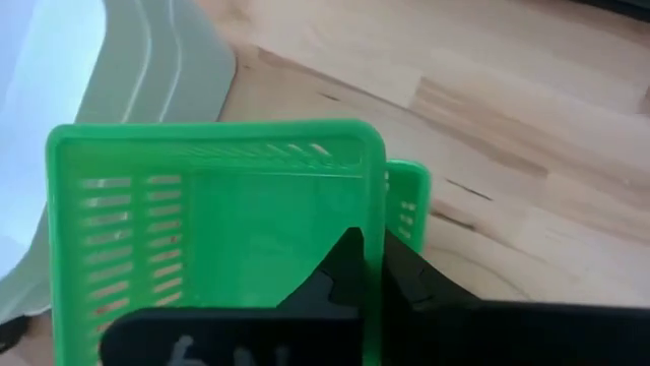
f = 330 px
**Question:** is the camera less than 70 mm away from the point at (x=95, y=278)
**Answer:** Nope

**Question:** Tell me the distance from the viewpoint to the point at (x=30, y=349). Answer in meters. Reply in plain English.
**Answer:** The distance from the camera to the point at (x=30, y=349) is 0.275 m.

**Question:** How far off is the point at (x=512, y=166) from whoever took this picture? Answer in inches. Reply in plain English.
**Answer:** From the viewpoint of this photo, the point at (x=512, y=166) is 7.9 in away.

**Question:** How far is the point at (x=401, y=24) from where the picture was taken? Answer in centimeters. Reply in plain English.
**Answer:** The range from the camera to the point at (x=401, y=24) is 22.2 cm.

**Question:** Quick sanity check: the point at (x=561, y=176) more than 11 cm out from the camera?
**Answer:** Yep

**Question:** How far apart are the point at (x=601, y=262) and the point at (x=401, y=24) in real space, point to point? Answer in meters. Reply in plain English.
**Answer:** Going straight from the point at (x=601, y=262) to the point at (x=401, y=24) covers 0.190 m.

